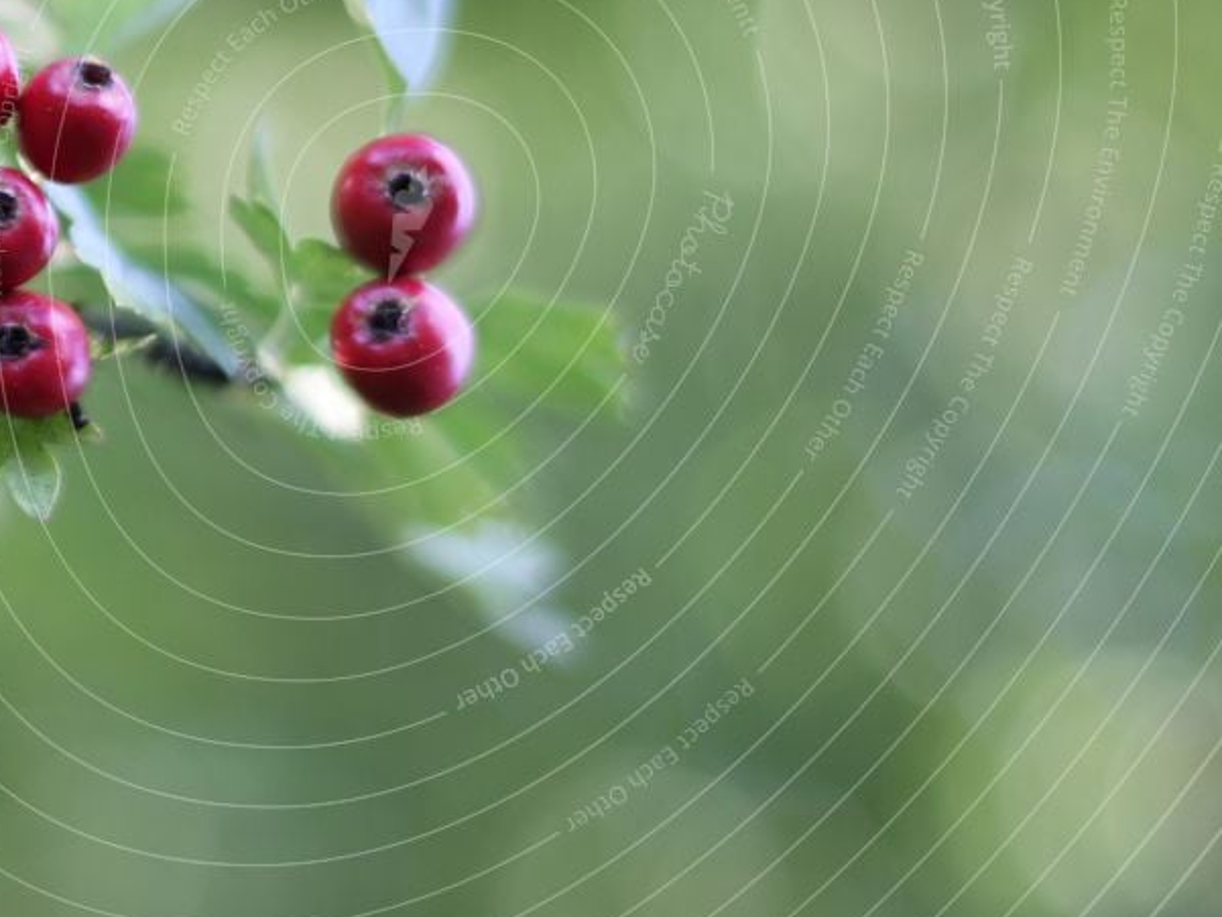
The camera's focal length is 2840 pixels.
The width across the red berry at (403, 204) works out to 0.4 inches.
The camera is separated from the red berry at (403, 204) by 7.9 inches.
